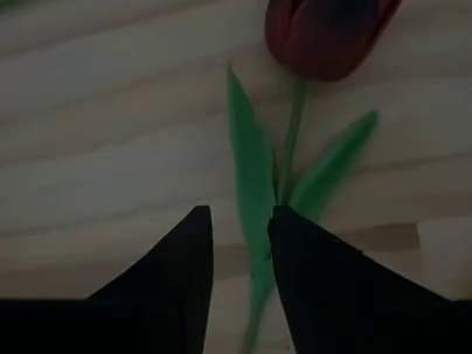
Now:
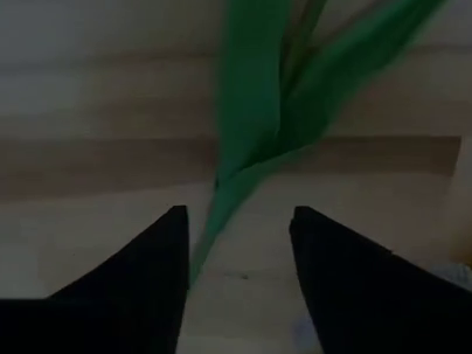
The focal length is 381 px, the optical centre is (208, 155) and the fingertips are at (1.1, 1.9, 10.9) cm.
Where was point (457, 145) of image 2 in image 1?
[414, 228]
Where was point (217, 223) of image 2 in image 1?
[258, 307]
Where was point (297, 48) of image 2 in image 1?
[284, 180]
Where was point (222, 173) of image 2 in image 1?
[254, 267]
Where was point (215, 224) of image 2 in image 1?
[257, 308]
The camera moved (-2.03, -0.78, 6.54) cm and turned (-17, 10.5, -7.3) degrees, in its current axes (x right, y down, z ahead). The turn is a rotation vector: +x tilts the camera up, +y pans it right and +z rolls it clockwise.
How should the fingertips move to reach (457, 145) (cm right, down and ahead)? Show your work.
Match in image 1: (414, 228)
Lens distortion: small
Corrected for the turn = (414, 228) rotated by (17, -10.5, 7.3) degrees = (325, 132)
Parallax in x = 325 − 457 = -132 px
Pixels from centre = 325 − 208 = 117 px
Depth = (focal length × move right − pixels from centre × move ahead) / parallax = (381 × (-2.03) − 117 × 6.54) / (-132) = (-773.43 − 765.18) / (-132) = -1538.61 / (-132) = 11.7 cm
Right of the camera = (x − centre x) × depth / focal length = (457 − 208) × 11.7 / 381 = 7.6 cm
Down from the camera = (y − centre y) × depth / focal length = (145 − 155) × 11.7 / 381 = -0.3 cm
From the fingertips = (right, down, depth) − fingertips = (7.6, -0.3, 11.7) − (1.1, 1.9, 10.9) = (6.5, -2.2, 0.8) cm
Between the fingers? no
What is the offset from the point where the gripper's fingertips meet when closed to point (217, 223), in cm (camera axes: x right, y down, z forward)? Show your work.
Match in image 1: (258, 307)
Lens distortion: small
Corrected for the turn = (258, 307) rotated by (17, -10.5, 7.3) degrees = (175, 187)
Parallax in x = 175 − 217 = -42 px
Pixels from centre = 175 − 208 = -33 px
Depth = (focal length × move right − pixels from centre × move ahead) / parallax = (381 × (-2.03) − (-33) × 6.54) / (-42) = (-773.43 − (-215.82)) / (-42) = -557.61 / (-42) = 13.3 cm
Right of the camera = (x − centre x) × depth / focal length = (217 − 208) × 13.3 / 381 = 0.3 cm
Down from the camera = (y − centre y) × depth / focal length = (223 − 155) × 13.3 / 381 = 2.4 cm
From the fingertips = (right, down, depth) − fingertips = (0.3, 2.4, 13.3) − (1.1, 1.9, 10.9) = (-0.8, 0.5, 2.4) cm
Between the fingers? no
